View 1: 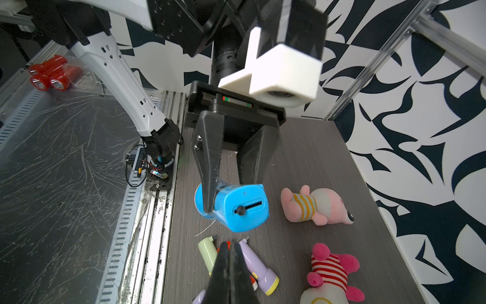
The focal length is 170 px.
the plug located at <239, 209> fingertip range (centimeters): 3.0
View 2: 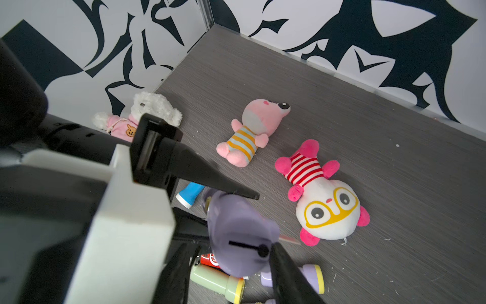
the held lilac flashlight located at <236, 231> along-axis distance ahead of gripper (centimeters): 0.5
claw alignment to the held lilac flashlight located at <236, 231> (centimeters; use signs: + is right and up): (+0.1, +0.8)
